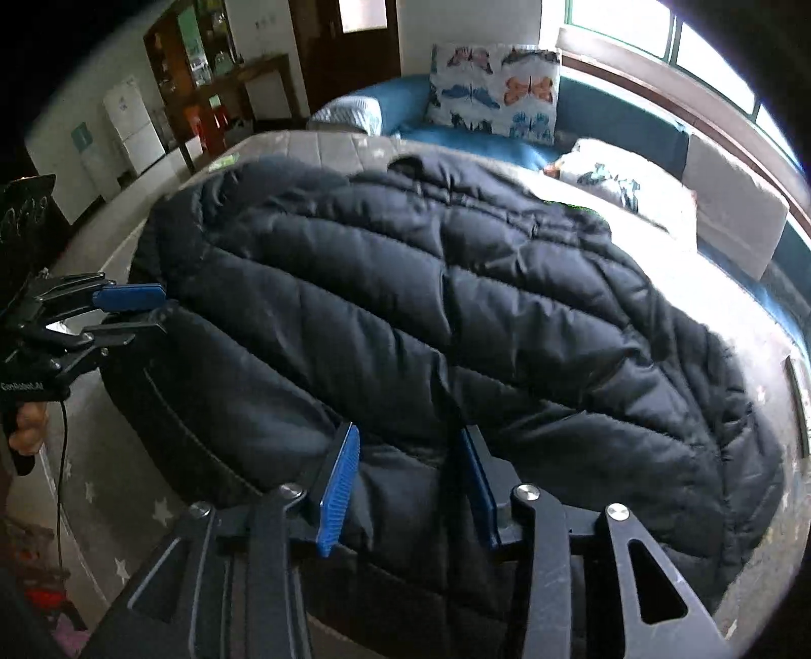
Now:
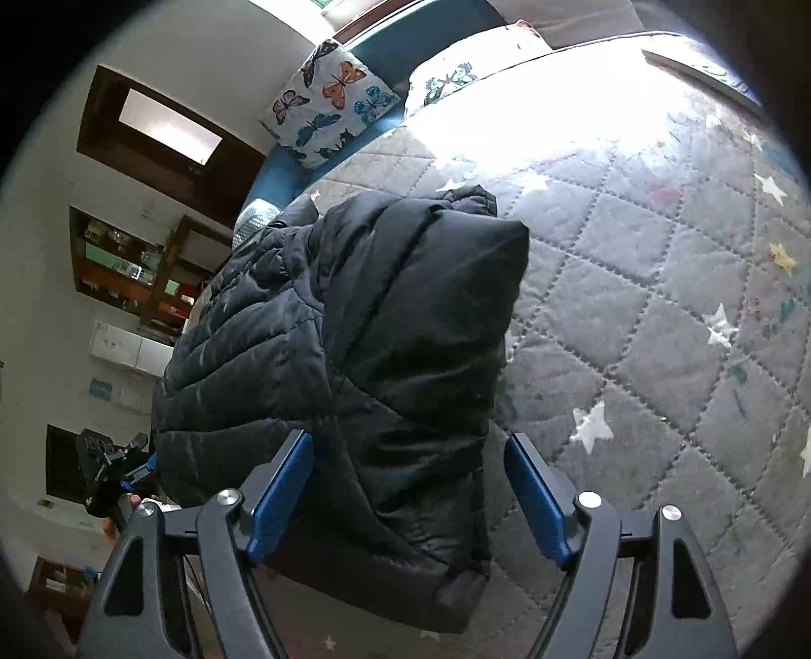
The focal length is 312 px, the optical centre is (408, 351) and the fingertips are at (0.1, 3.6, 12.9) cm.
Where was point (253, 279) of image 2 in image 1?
[602, 281]
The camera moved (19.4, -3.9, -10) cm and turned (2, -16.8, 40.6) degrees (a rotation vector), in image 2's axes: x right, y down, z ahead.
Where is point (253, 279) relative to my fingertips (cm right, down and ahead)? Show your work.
Same point in image 1: (602, 281)
Lens distortion: too large to triangulate
Depth by eye ≈ 18.7 cm
Right of the camera ≈ -10.4 cm
Down from the camera ≈ -4.9 cm
From the fingertips = (right, down, depth) − fingertips = (-10.4, -4.9, 18.7) − (0.1, 3.6, 12.9) = (-10.5, -8.5, 5.8) cm
Between the fingers? no
